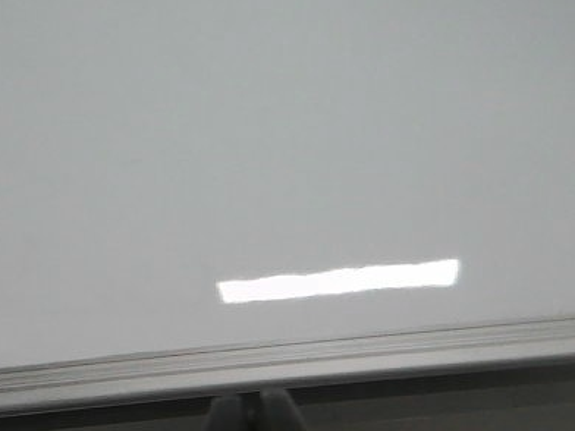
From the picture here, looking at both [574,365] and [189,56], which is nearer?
[574,365]

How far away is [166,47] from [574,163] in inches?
7.44

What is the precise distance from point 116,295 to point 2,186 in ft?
0.243

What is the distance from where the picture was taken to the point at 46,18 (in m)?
0.339

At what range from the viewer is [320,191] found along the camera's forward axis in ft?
1.060

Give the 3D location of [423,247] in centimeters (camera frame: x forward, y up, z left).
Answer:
(31.8, -1.4, -5.9)

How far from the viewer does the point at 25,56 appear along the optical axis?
0.337m

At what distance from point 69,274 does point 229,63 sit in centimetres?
12.1

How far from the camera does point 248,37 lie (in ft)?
1.098

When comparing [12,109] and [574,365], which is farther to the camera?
[12,109]

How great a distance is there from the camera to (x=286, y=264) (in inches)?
12.53

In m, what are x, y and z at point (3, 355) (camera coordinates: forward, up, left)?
(0.314, -0.063, 0.127)

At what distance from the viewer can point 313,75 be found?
1.086 feet

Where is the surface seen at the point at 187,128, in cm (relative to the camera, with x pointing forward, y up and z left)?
(32.9, 4.0, 4.6)

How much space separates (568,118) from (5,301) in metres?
0.262

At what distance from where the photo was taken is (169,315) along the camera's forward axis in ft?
1.036

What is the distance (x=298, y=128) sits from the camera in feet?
1.076

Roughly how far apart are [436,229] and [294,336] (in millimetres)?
78

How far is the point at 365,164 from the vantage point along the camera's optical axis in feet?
1.063

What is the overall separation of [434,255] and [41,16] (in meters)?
0.212
